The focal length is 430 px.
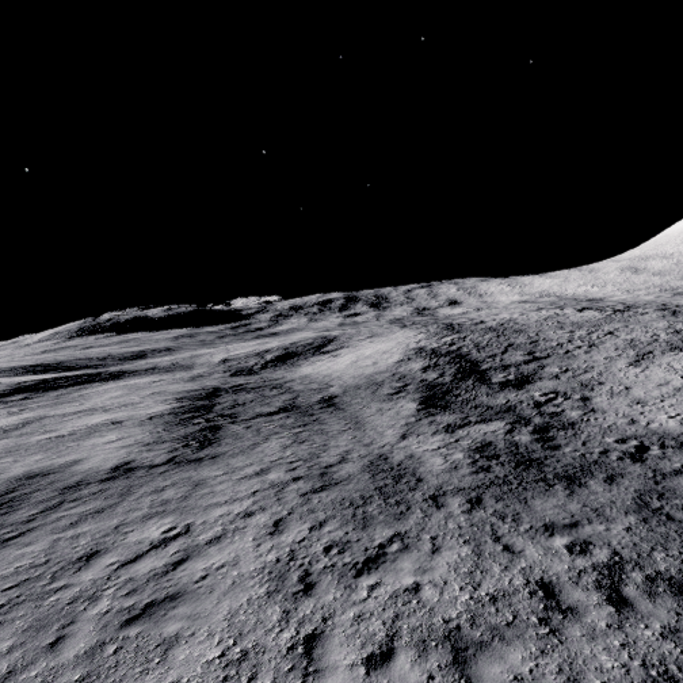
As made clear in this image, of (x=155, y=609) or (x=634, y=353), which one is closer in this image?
(x=155, y=609)

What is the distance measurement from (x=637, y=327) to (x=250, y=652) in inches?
1704

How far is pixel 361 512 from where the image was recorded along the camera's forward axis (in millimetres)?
10808

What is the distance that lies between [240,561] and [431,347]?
107 ft

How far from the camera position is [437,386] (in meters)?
26.7

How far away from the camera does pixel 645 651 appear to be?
6.17m

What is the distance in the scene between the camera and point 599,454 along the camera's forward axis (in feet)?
48.1

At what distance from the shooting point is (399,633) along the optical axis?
262 inches

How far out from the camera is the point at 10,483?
14.4m

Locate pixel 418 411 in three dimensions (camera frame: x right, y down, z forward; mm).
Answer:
(3759, 3539, 21746)

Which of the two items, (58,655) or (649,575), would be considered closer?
(58,655)

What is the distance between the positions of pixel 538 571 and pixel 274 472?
27.2ft

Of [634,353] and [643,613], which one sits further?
[634,353]

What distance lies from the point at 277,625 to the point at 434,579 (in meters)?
2.93

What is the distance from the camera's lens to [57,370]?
61.8 meters

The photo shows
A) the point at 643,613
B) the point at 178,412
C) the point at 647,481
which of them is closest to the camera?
the point at 643,613

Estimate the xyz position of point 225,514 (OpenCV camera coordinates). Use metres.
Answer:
(-3.02, 4.51, 11.10)

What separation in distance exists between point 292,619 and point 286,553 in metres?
2.05

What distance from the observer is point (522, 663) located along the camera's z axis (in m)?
6.01

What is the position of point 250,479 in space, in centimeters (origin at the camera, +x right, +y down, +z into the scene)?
(-291, 438, 1353)

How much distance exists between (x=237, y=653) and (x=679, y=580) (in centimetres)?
749

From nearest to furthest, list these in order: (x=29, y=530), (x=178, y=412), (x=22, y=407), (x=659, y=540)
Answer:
(x=659, y=540)
(x=29, y=530)
(x=178, y=412)
(x=22, y=407)

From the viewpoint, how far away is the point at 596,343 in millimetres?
34852
